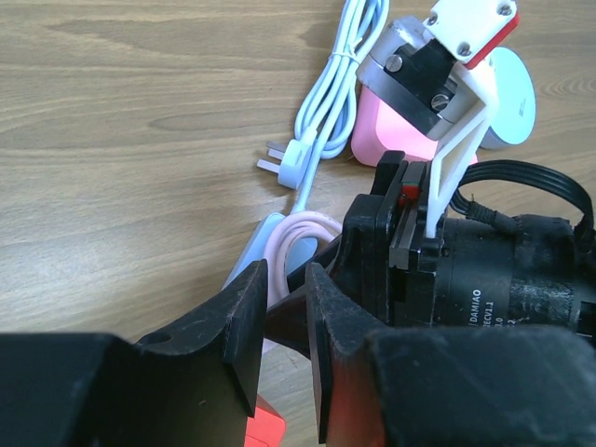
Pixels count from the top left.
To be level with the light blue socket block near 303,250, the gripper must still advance 7cm.
